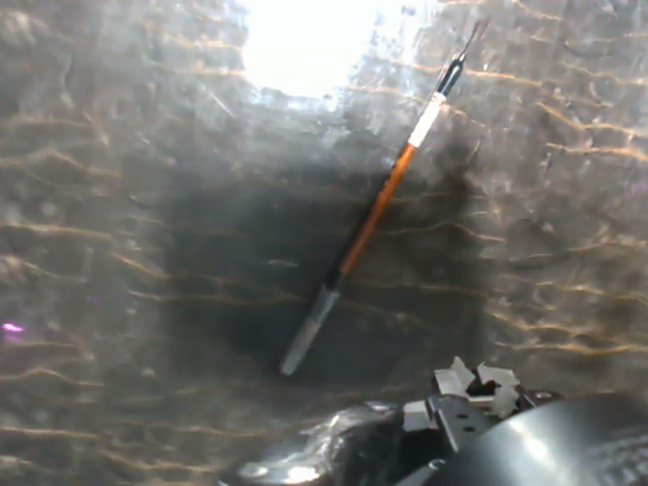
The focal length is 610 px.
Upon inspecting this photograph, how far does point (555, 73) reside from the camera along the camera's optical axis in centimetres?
39.2

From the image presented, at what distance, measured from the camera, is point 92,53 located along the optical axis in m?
0.378

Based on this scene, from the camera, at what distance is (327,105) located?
0.392 metres

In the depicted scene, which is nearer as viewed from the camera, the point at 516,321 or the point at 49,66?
the point at 49,66

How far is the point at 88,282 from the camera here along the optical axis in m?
0.417

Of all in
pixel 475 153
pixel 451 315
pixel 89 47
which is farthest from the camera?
pixel 451 315

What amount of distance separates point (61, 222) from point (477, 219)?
273 mm

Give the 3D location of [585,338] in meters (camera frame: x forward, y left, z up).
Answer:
(0.443, -0.194, -0.071)

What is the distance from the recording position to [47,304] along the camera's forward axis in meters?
0.420

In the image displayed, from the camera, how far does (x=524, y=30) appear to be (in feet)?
1.260

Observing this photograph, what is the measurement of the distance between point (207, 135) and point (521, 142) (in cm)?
20.6

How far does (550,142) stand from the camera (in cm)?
40.4

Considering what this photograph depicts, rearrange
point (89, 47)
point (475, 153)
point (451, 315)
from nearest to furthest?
point (89, 47) < point (475, 153) < point (451, 315)

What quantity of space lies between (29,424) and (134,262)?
0.463 ft

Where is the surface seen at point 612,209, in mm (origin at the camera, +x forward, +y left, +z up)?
(418, -202, 23)

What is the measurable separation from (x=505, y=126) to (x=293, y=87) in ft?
0.464

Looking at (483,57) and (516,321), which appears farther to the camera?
(516,321)

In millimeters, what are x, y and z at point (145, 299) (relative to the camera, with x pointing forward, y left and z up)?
(421, 120, -38)

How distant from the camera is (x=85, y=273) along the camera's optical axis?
0.415 meters

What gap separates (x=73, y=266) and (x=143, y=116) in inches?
4.32

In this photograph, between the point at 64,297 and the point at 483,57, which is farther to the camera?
the point at 64,297

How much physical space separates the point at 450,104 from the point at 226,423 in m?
0.273

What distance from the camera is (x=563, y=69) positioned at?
392 millimetres
